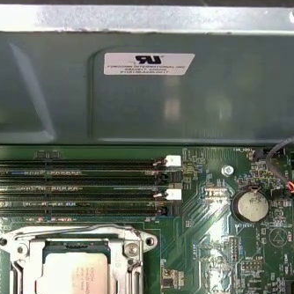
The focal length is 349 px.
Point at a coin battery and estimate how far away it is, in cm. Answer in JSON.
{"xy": [250, 203], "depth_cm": 22.3}
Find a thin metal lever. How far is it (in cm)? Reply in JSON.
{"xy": [17, 291], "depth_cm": 21.6}
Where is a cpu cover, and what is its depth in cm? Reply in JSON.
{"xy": [76, 243], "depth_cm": 22.2}
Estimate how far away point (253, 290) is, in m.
0.224
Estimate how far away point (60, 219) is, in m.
0.225
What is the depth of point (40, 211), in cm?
22.4
